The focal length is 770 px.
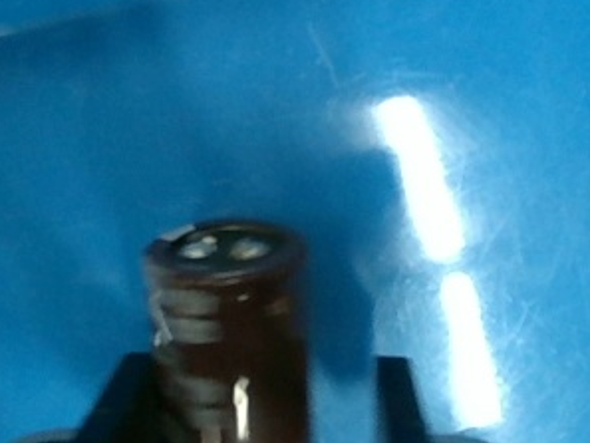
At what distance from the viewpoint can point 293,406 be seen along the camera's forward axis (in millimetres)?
139

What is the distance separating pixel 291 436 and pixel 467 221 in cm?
5.6

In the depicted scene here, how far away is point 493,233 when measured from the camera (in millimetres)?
162

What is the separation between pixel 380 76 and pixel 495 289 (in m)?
0.054

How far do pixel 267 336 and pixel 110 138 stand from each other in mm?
49

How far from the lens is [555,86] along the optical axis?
0.502 feet

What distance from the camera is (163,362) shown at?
13.5 centimetres

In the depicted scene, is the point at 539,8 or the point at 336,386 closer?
the point at 539,8

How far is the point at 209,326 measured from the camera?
0.127 meters

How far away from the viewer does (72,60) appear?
0.460ft

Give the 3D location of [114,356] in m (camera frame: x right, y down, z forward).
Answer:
(-0.037, 0.027, 0.162)

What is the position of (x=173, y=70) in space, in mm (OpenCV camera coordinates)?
(-23, -28, 143)

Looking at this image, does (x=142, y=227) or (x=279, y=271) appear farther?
(x=142, y=227)

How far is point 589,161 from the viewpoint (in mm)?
159

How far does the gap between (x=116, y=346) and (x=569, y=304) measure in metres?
0.097

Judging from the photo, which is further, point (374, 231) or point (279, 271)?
point (374, 231)

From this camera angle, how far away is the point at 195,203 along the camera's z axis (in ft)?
0.501

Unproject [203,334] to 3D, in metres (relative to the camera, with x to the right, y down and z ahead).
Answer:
(-0.015, 0.018, 0.128)

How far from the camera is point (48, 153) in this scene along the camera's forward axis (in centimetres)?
14.6

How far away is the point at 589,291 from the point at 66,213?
0.111 m

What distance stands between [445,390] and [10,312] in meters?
0.093
